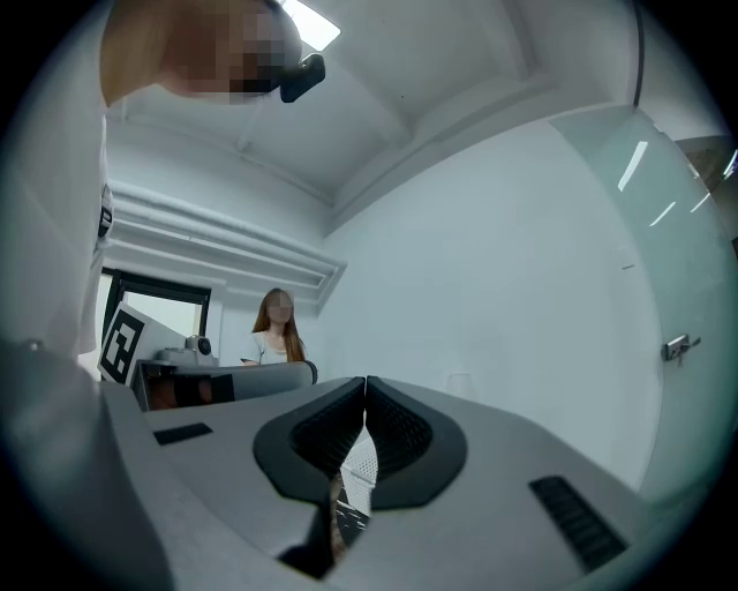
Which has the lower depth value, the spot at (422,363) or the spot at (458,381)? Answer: the spot at (458,381)
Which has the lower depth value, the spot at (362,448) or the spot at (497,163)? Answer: the spot at (362,448)
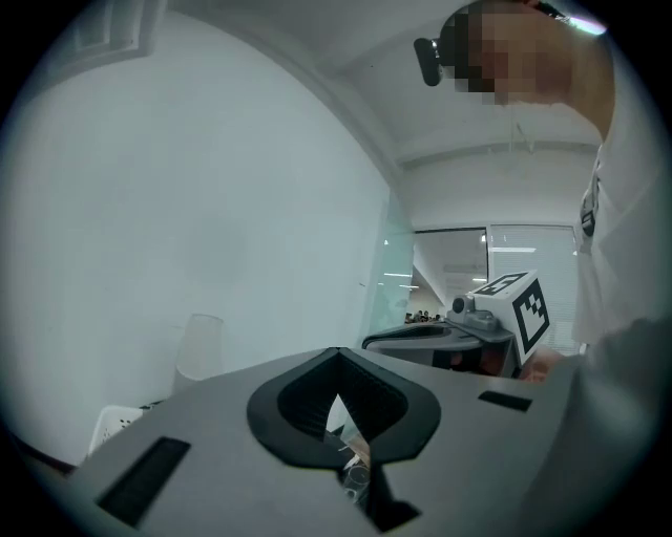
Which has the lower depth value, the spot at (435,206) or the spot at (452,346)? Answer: the spot at (452,346)
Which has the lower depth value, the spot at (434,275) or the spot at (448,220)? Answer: the spot at (448,220)
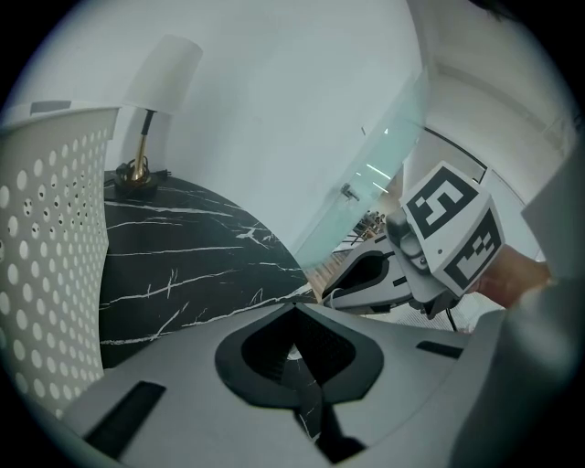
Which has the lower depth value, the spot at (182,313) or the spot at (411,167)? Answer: the spot at (182,313)
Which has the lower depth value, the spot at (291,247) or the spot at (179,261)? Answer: the spot at (179,261)
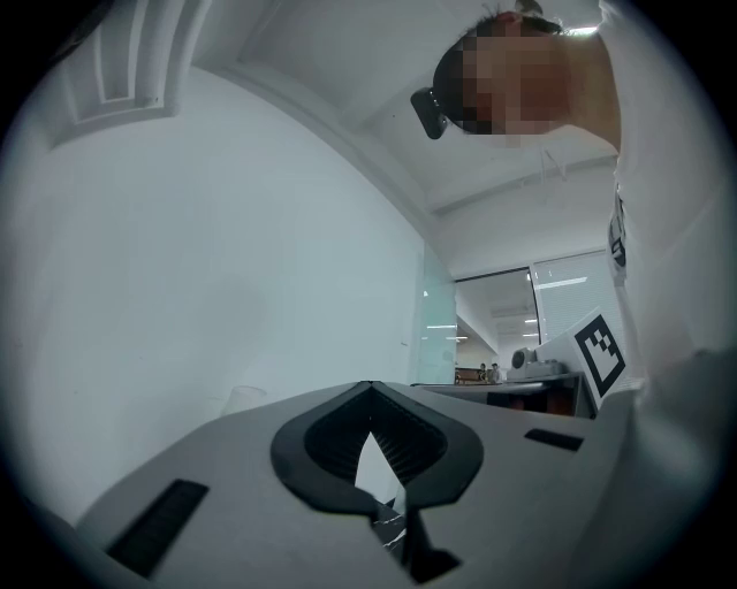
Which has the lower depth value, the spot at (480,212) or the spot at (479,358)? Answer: the spot at (480,212)
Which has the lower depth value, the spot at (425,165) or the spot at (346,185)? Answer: the spot at (346,185)
